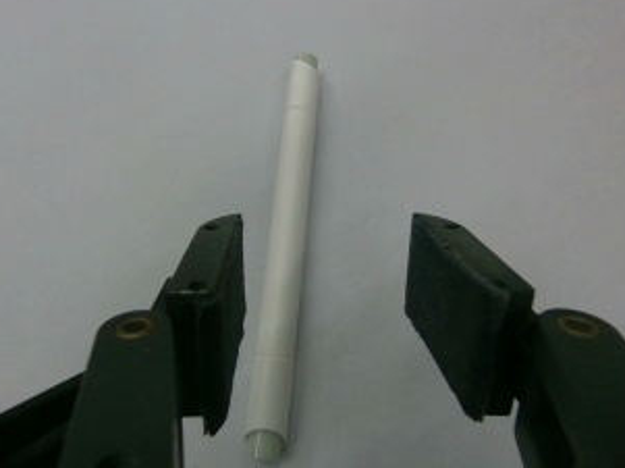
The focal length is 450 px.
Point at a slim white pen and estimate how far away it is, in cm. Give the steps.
Location: (283, 277)
Edges: (269, 255), (302, 258)
Size in pixels = √((302 - 269)² + (258 - 255)²) = 33 px
Physical size ≈ 1.2 cm
Distance from the camera = focal length × physical size / size in pixels = 450 × 1.2 / 33 = 16.4 cm
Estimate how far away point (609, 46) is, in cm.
17.2
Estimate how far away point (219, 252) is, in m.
0.087
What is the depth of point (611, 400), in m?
0.054
